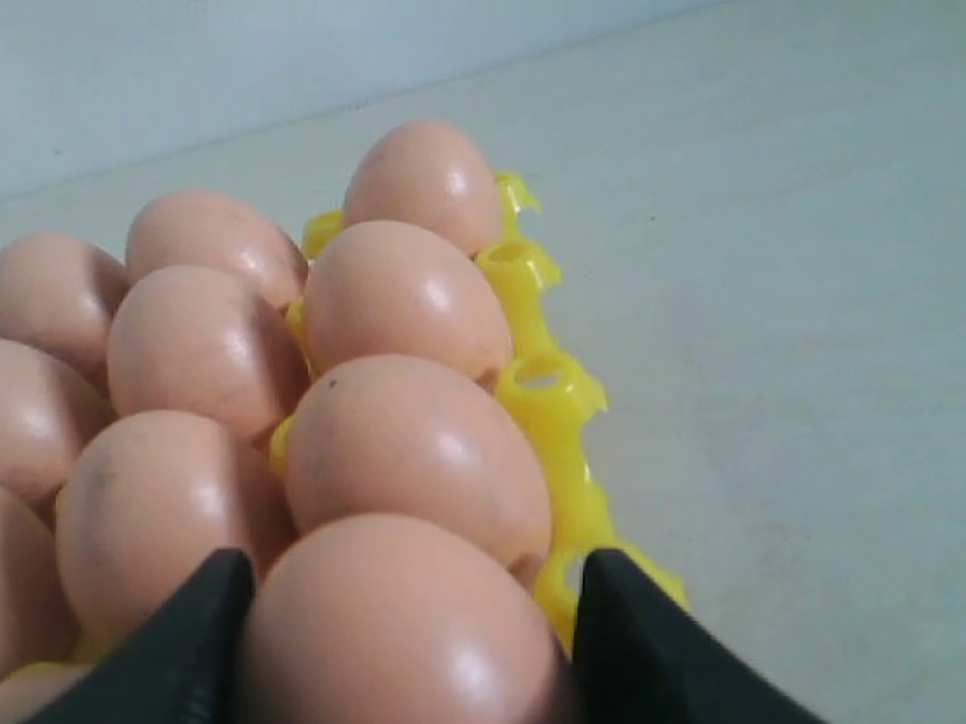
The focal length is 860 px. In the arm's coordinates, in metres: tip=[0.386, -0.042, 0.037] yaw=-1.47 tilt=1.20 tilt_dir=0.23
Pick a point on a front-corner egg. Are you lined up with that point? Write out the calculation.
Front-corner egg: at (412, 684)
Going straight down, the gripper lands at: (420, 611)
Error right in the picture: about 0.006 m
Error up in the picture: about -0.024 m
Picture right, in the arm's axes = (cos(yaw), sin(yaw)) = (cos(-1.47), sin(-1.47)) = (0.101, -0.995)
Picture up, in the arm's axes = (-sin(yaw), cos(yaw)) = (0.995, 0.101)
Move = error right * picture right + error up * picture up = 0.006 * (0.101, -0.995) + (-0.024) * (0.995, 0.101) = (-0.023, -0.008) m
Goal = tip + move = (0.386, -0.042) + (-0.023, -0.008) = (0.363, -0.050) m
Distance to move = sqrt((-0.023)^2 + (-0.008)^2) = 0.024 m
Lined up (within 0.02 m)? 0.024 >= 0.02, so no
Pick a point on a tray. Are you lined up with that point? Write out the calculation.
Tray: at (541, 375)
Going straight down, the gripper lands at: (420, 611)
Error right in the picture: about 0.020 m
Error up in the picture: about 0.050 m
Picture right, in the arm's axes = (cos(yaw), sin(yaw)) = (cos(-1.47), sin(-1.47)) = (0.101, -0.995)
Picture up, in the arm's axes = (-sin(yaw), cos(yaw)) = (0.995, 0.101)
Move = error right * picture right + error up * picture up = 0.020 * (0.101, -0.995) + 0.050 * (0.995, 0.101) = (0.052, -0.015) m
Goal = tip + move = (0.386, -0.042) + (0.052, -0.015) = (0.438, -0.057) m
Distance to move = sqrt(0.052^2 + (-0.015)^2) = 0.054 m
Lined up (within 0.02 m)? 0.054 >= 0.02, so no
